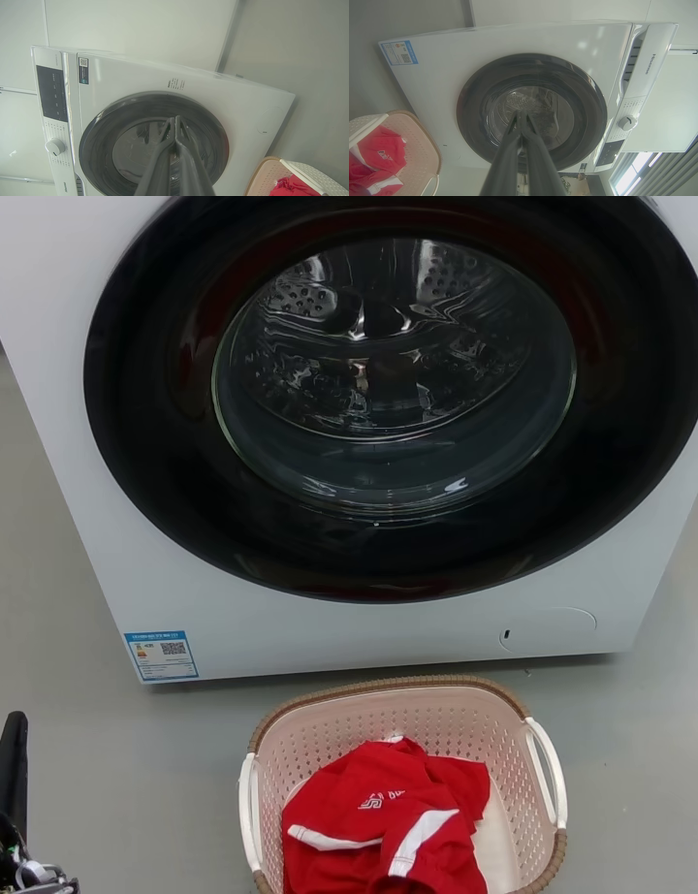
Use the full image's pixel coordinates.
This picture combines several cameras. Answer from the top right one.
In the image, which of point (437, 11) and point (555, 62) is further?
point (437, 11)

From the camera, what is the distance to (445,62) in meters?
0.39

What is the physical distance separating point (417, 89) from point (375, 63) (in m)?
0.14

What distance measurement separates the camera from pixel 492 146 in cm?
48.4

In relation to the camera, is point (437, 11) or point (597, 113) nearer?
point (597, 113)

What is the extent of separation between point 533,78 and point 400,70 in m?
0.44

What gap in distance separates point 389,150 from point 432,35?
35.8 cm

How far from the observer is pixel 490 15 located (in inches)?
34.52

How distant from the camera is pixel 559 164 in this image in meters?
0.50

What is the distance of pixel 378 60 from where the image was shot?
0.41 m

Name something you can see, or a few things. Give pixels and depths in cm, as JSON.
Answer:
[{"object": "basket", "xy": [417, 141], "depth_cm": 45.5}]

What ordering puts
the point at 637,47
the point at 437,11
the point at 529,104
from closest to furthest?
the point at 637,47 → the point at 529,104 → the point at 437,11

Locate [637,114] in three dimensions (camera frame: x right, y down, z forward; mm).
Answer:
(388, 37, 444)

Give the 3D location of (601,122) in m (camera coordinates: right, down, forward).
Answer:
(0.235, 0.057, 0.399)

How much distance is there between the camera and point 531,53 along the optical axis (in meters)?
0.34

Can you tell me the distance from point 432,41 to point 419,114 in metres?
0.31

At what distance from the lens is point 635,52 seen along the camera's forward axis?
33.7 centimetres

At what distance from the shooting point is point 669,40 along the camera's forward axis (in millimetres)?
319
